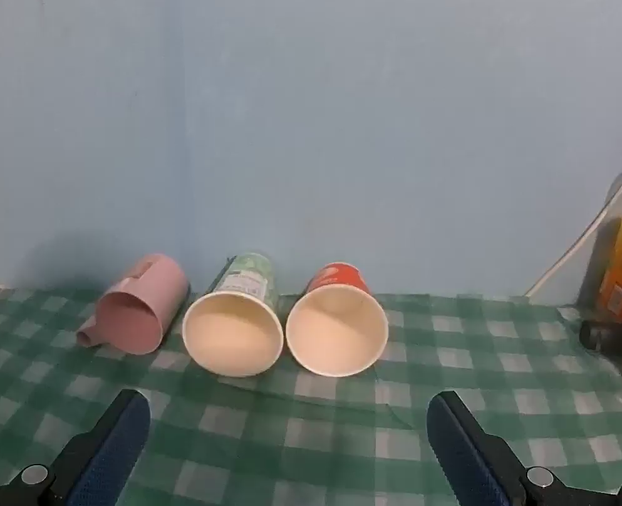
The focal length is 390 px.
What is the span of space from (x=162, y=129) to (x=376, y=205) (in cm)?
24.3

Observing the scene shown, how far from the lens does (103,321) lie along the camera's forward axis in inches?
13.55

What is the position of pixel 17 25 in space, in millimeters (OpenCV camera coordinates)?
(-342, -290, 305)

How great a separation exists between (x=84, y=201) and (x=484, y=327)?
494mm

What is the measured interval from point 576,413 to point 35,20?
0.714 m

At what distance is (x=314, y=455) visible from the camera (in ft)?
0.846

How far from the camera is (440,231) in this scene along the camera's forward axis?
421 millimetres

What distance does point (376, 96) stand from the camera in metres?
0.362

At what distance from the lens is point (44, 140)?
37.3cm

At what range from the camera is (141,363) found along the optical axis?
33.8cm

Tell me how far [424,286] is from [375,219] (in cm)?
10.5

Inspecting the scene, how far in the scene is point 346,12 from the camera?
325mm

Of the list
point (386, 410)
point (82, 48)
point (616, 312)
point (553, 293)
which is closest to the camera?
point (386, 410)

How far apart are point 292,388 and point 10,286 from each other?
0.466 metres

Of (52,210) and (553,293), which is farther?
(553,293)

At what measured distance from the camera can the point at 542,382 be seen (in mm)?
324

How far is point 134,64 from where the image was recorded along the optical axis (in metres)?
0.344

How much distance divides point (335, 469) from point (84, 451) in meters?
0.222

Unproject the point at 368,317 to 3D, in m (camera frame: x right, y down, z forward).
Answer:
(0.053, 0.059, 0.352)

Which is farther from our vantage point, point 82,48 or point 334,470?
point 82,48

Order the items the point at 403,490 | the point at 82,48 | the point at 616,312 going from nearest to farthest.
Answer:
the point at 403,490 → the point at 82,48 → the point at 616,312

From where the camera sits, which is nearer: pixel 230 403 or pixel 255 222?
pixel 230 403

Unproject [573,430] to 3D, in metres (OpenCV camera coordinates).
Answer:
(0.241, 0.151, 0.264)
